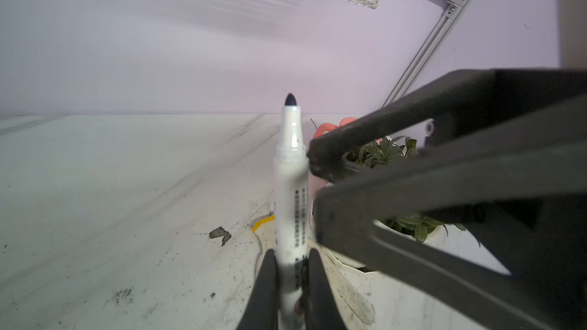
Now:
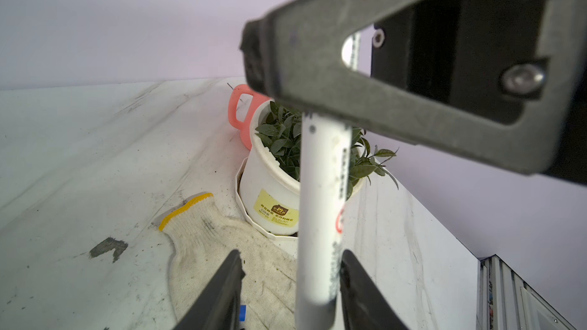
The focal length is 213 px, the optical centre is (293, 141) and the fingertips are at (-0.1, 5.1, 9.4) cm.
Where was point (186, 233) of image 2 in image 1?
[270, 238]
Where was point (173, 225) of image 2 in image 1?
[262, 230]
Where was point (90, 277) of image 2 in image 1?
[207, 252]
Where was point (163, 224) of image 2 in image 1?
[256, 227]
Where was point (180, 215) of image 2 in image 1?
[268, 223]
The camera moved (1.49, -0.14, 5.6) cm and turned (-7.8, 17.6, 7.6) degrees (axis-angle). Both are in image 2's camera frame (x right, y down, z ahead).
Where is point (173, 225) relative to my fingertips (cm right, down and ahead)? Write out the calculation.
Match in image 1: (262, 230)
Lens distortion: small
Without the rotation = (262, 230) rotated by (7.8, -17.6, -7.6) degrees = (204, 211)
Parallax in x = 204 - 173 = 31 px
Pixels from centre = 204 - 293 = -89 px
Depth = (focal length * move right - pixels from centre * move ahead) / parallax = (213 * 1.49 - (-89) * 5.6) / 31 = (317.37 - (-498.4)) / 31 = 815.77 / 31 = 26.3 cm
Right of the camera: about -14.8 cm
Down from the camera: about 9.8 cm
Offset = (right, down, depth) - fingertips = (-14.8, 9.8, 26.3) - (-0.1, 5.1, 9.4) = (-14.7, 4.7, 16.9) cm
Would the fingertips close on that exact spot? no
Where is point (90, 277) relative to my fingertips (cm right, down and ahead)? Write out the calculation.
Match in image 1: (207, 252)
Lens distortion: small
Without the rotation = (207, 252) rotated by (7.8, -17.6, -7.6) degrees = (144, 249)
Parallax in x = 144 - 90 = 54 px
Pixels from centre = 144 - 293 = -149 px
Depth = (focal length * move right - pixels from centre * move ahead) / parallax = (213 * 1.49 - (-149) * 5.6) / 54 = (317.37 - (-834.4)) / 54 = 1151.77 / 54 = 21.3 cm
Right of the camera: about -20.3 cm
Down from the camera: about 12.8 cm
Offset = (right, down, depth) - fingertips = (-20.3, 12.8, 21.3) - (-0.1, 5.1, 9.4) = (-20.2, 7.7, 11.9) cm
Would the fingertips close on that exact spot? no
